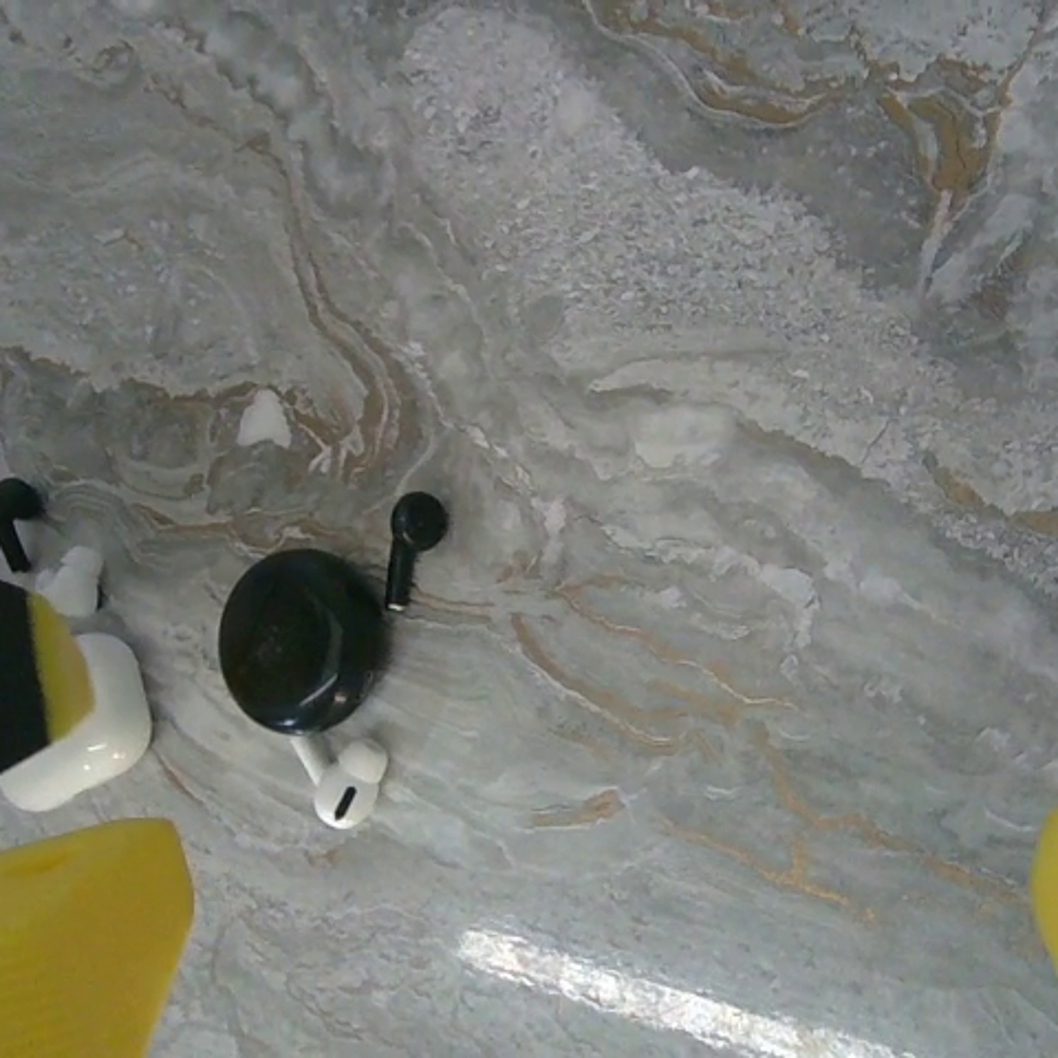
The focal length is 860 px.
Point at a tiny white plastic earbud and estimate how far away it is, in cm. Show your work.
Location: (347, 781)
Edges: (339, 752), (339, 827)
Apparent size = 827 − 752 = 75 px
Physical size ≈ 1.9 cm
Distance = focal length × physical size / apparent size = 860 × 1.9 / 75 = 21.8 cm
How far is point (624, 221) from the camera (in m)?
0.21
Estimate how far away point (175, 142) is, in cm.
28.7
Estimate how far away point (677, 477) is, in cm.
20.3
